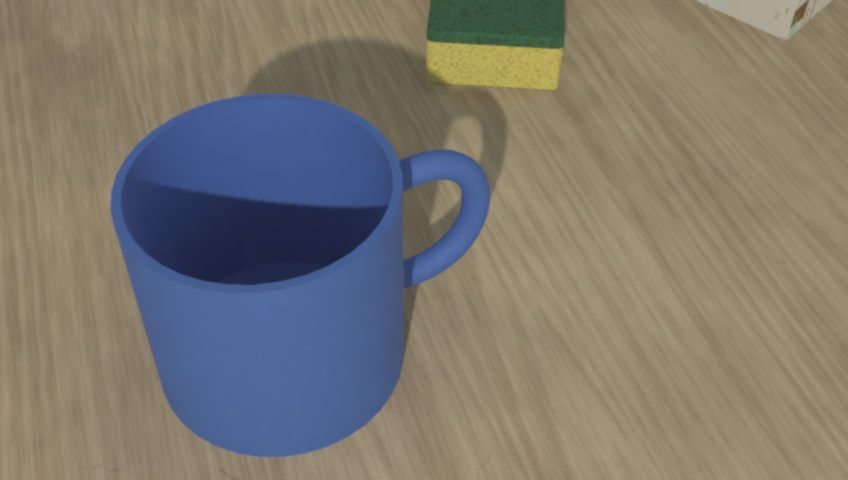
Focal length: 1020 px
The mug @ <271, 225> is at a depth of thirty-seven centimetres.
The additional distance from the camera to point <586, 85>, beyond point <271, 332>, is eighteen centimetres.
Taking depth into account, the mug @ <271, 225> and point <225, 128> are five centimetres apart.
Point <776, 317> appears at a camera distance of thirty-eight centimetres.
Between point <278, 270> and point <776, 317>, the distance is nineteen centimetres.
